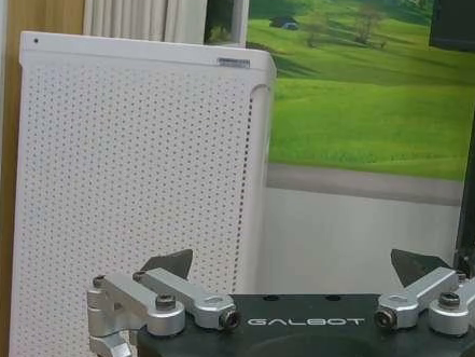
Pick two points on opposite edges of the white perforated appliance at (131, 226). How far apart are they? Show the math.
Actual size ≈ 56.2 cm
Opposite edges: (15, 222), (259, 231)
Size in the image = √((259 - 15)² + (231 - 222)²) = 244 px
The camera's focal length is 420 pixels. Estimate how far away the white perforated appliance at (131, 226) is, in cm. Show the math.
Depth = focal length · actual size / size in the image = 420 · 56.2 / 244 = 96.7 cm
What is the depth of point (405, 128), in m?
1.369
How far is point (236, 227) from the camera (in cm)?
91.9
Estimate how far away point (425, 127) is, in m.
1.362
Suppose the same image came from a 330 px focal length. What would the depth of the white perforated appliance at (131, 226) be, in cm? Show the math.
Depth = focal length · actual size / size in the image = 330 · 56.2 / 244 = 76.0 cm
